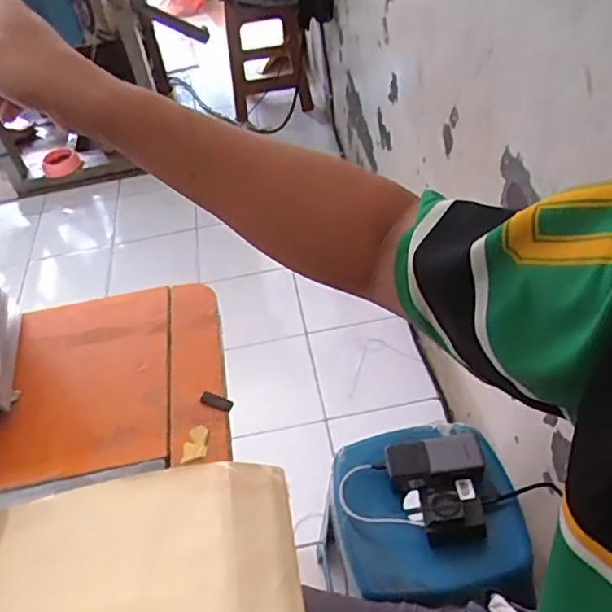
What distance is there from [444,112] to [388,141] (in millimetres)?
510

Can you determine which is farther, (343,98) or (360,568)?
(343,98)

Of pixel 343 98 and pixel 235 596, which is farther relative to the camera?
pixel 343 98

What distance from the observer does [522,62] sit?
2.508 feet

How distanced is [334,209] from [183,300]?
0.254 metres

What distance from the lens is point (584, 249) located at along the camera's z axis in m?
0.278

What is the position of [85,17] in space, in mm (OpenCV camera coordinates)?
(-812, -1065, 2165)

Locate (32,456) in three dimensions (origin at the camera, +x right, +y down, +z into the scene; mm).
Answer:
(-243, 134, 521)

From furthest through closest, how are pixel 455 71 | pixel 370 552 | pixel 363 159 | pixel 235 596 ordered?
pixel 363 159 → pixel 455 71 → pixel 370 552 → pixel 235 596

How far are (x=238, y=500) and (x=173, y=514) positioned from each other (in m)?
0.051

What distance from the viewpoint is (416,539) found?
784mm

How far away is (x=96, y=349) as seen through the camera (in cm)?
60.7

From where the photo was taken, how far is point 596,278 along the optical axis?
26.6 centimetres

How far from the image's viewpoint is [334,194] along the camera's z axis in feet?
1.463

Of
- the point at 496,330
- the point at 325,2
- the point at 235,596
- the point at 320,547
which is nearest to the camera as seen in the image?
the point at 496,330

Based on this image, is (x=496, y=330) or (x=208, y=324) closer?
(x=496, y=330)

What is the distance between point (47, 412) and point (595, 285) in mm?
489

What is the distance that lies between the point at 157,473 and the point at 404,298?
0.250 meters

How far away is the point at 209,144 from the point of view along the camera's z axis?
45.3 cm

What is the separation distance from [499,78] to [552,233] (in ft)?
2.091

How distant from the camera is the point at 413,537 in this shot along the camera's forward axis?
784mm

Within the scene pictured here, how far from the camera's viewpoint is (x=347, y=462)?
85.3 cm

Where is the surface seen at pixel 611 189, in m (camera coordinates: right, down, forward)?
(0.143, -0.055, 0.275)
